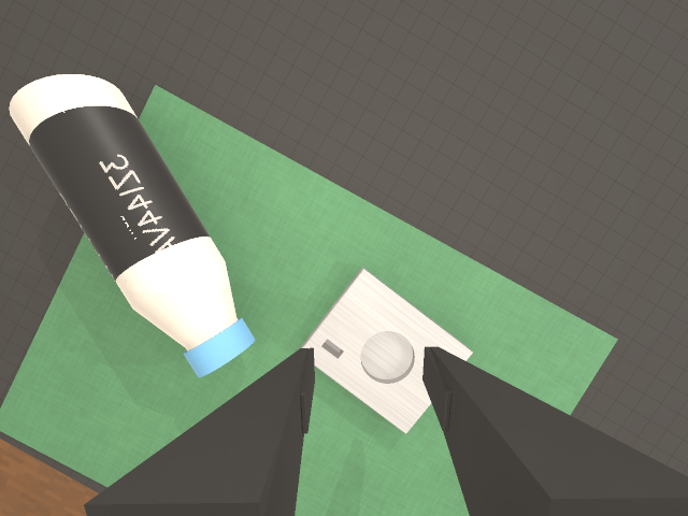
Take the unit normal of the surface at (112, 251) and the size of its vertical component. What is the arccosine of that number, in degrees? Around 16°.
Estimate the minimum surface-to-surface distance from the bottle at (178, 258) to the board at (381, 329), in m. Around 0.023 m.
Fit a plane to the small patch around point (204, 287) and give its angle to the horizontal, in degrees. Around 53°.
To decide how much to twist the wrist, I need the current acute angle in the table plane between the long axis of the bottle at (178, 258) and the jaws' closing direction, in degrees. Around 60°.
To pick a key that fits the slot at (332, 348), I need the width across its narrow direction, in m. Around 0.005 m.
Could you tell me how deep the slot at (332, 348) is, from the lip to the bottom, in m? Around 0.009 m.
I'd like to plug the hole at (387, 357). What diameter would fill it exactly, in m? Around 0.028 m.
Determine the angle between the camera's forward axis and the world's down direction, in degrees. Around 4°.
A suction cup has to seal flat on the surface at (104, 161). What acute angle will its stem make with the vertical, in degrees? Around 28°.
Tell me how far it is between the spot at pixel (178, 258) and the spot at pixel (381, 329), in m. Around 0.101 m.
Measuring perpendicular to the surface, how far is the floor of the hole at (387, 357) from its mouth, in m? Around 0.005 m.
